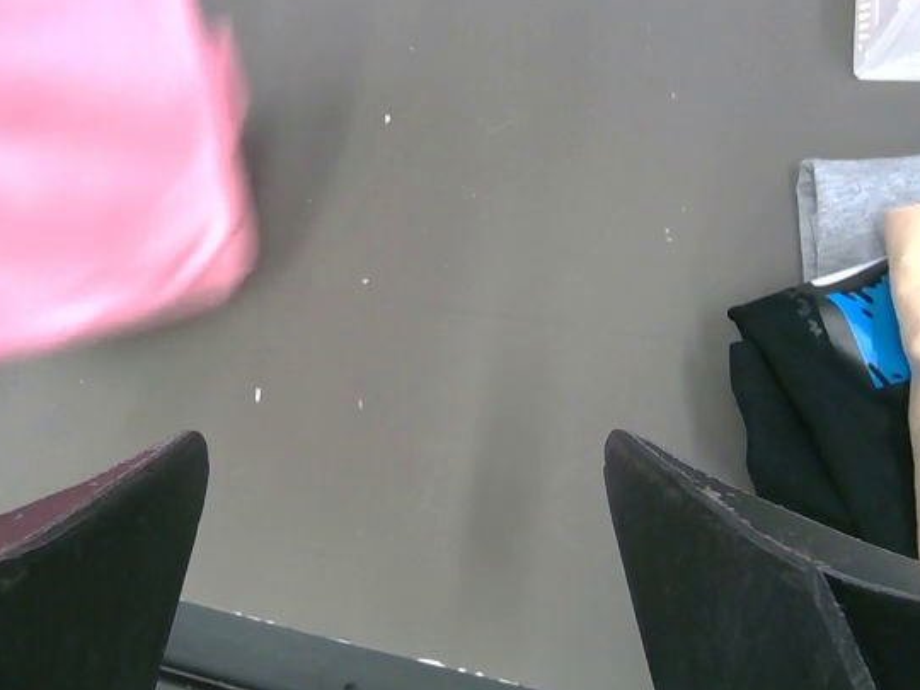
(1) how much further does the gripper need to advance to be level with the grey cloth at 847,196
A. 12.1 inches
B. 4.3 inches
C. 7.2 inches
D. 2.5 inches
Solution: C
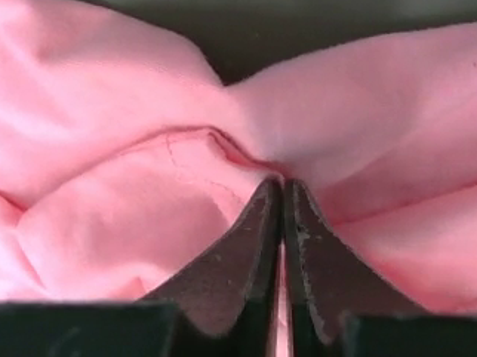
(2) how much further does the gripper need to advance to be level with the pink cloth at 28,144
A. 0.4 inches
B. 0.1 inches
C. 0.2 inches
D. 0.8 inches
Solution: D
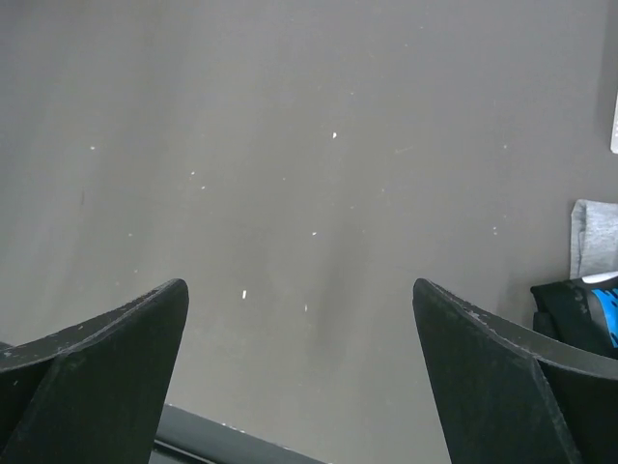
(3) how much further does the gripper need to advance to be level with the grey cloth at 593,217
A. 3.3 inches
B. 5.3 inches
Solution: B
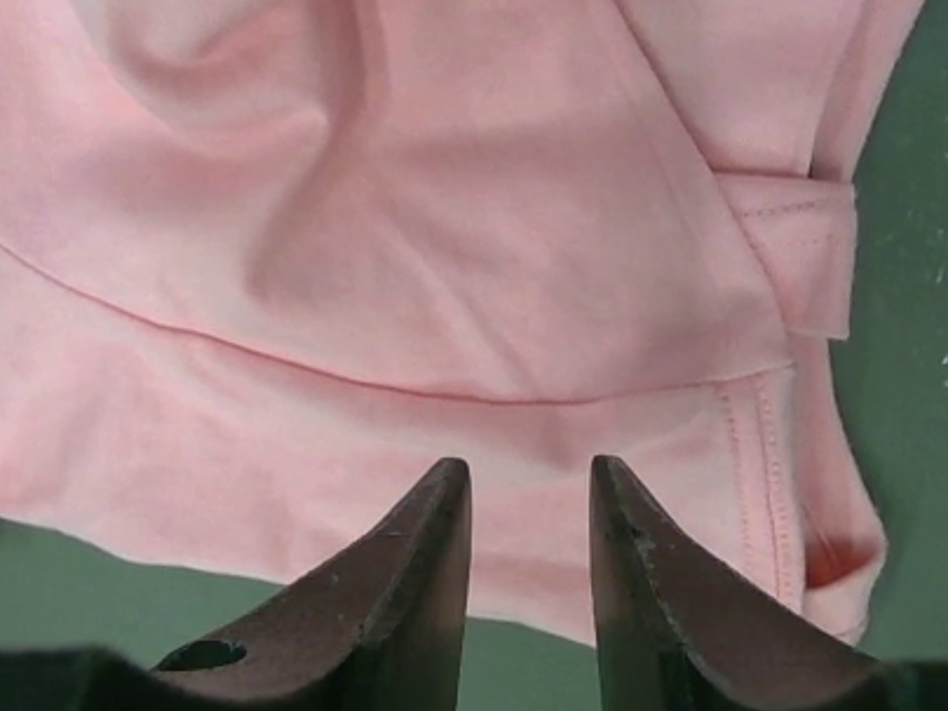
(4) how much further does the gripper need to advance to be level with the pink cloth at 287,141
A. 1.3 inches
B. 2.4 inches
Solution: B
